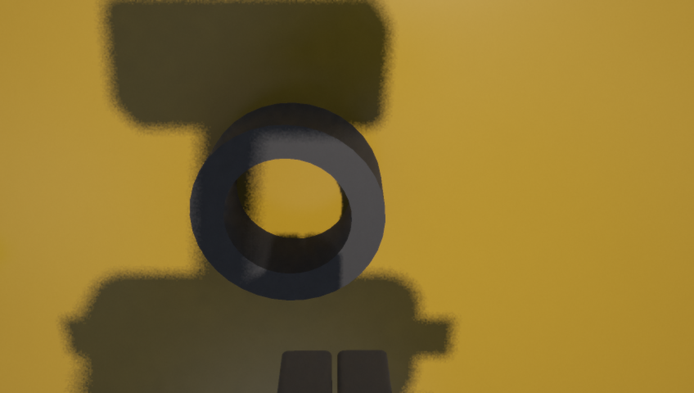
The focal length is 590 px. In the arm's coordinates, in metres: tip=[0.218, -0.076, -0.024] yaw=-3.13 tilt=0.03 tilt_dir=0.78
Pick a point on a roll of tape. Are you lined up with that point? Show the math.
Roll of tape: pixel (266, 250)
Going straight down, the gripper lands at: (340, 194)
Gap right in the picture ~ -0.020 m
Gap up in the picture ~ -0.013 m
Picture right, in the arm's axes = (cos(yaw), sin(yaw)) = (cos(-3.13), sin(-3.13)) = (-1.000, -0.012)
Picture up, in the arm's axes = (-sin(yaw), cos(yaw)) = (0.012, -1.000)
Move = gap right * picture right + gap up * picture up = -0.020 * (-1.000, -0.012) + (-0.013) * (0.012, -1.000) = (0.020, 0.013) m
Goal = tip + move = (0.218, -0.076) + (0.020, 0.013) = (0.238, -0.063) m
Length of the move = sqrt(0.020**2 + 0.013**2) = 0.024 m
Lined up (within 0.02 m)? 0.024 >= 0.02, so no
